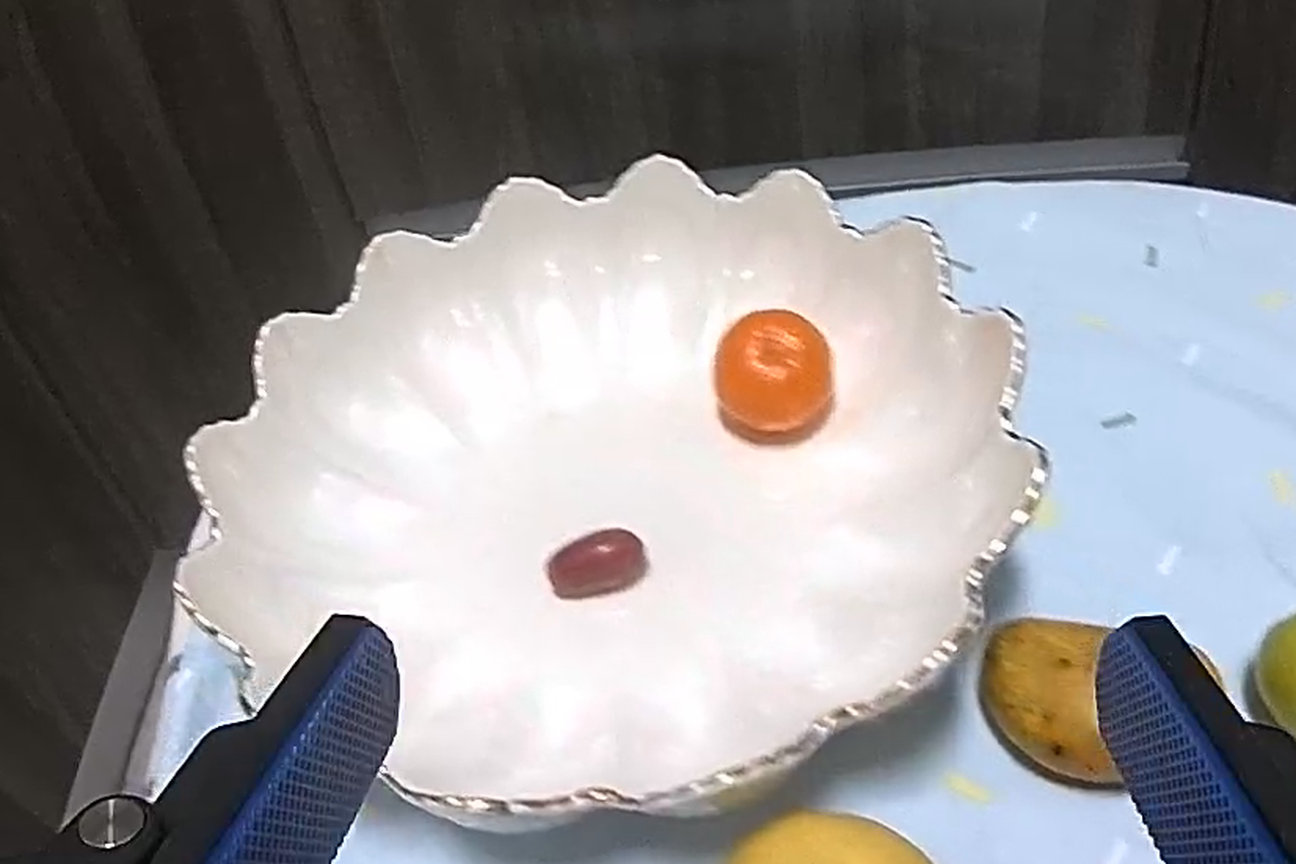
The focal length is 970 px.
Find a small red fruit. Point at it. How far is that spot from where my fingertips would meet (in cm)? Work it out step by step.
Where the fingertips would meet: at (745, 616), depth ≈ 13.1 cm
Small red fruit: at (597, 560), depth ≈ 31.2 cm
Ahead = object depth − fingertip depth = 31.2 − 13.1 = 18.1 cm
Right of the fingertips ≈ -4.9 cm
Down from the fingertips ≈ 3.0 cm
Straight-line distance = √(ahead² + right² + down²) = √(18.1² + (-4.9)² + 3.0²) = 19.0 cm
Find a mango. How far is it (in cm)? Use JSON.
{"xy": [1033, 692], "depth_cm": 25.3}
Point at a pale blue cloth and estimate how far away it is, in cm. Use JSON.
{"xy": [1229, 366], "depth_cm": 37.1}
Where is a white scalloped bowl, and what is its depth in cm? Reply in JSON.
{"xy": [383, 428], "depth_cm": 36.1}
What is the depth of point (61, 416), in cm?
73.5
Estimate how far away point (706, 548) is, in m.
0.330
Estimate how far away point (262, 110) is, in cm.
56.6
